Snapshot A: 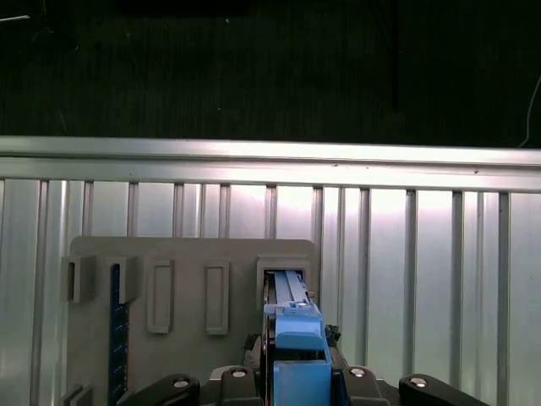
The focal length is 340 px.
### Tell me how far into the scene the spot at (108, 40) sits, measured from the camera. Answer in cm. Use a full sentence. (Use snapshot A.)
The z-distance from the camera to the spot at (108, 40) is 110.1 cm.

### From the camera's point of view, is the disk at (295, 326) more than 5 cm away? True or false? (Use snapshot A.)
True

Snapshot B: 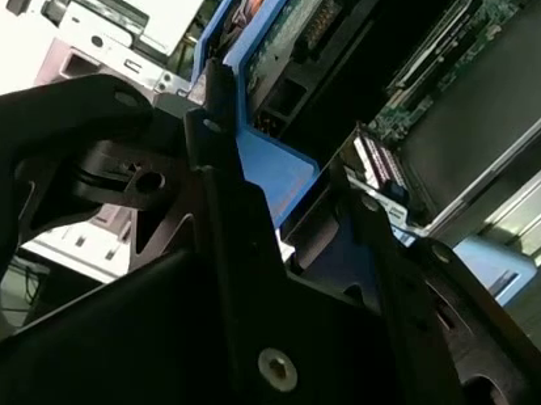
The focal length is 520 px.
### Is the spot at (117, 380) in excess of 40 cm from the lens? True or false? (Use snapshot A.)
False

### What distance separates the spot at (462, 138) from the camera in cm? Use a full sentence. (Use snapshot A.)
The distance between the lens and the spot at (462, 138) is 108.4 cm.

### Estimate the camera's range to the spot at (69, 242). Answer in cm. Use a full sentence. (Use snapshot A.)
Along the camera's viewing axis, the spot at (69, 242) is 28.5 cm out.

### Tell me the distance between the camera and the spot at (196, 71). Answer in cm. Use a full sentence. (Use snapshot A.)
Measured from the camera, the spot at (196, 71) is 109.8 cm away.

